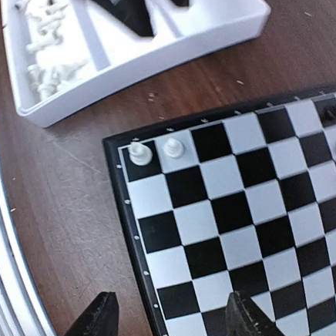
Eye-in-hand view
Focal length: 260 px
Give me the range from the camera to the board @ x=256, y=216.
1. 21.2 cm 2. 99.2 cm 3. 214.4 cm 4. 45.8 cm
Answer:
1
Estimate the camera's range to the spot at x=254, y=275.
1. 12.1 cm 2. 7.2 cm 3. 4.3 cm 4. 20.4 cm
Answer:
4
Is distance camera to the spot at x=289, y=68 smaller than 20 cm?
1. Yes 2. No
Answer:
2
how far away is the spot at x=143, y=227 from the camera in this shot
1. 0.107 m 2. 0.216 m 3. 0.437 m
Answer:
2
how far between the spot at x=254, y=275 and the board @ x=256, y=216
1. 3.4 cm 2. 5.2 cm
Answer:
2
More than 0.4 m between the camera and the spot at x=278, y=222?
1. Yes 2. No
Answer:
2
